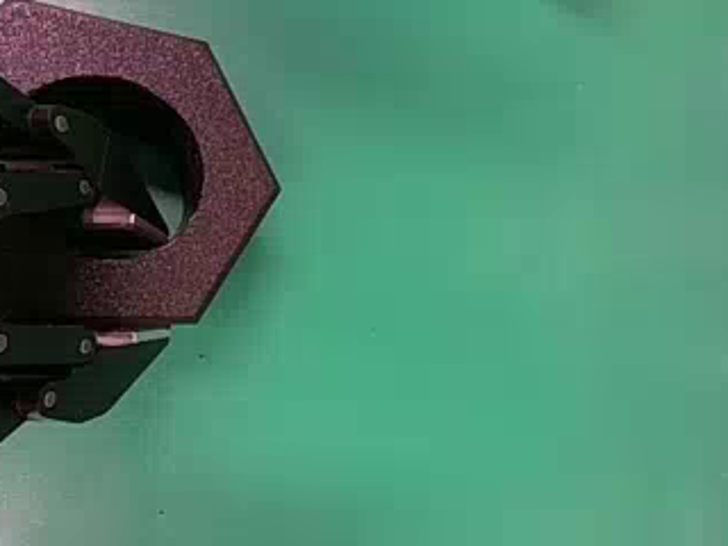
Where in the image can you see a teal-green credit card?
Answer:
I'd need a view that shows the teal-green credit card, and this one doesn't.
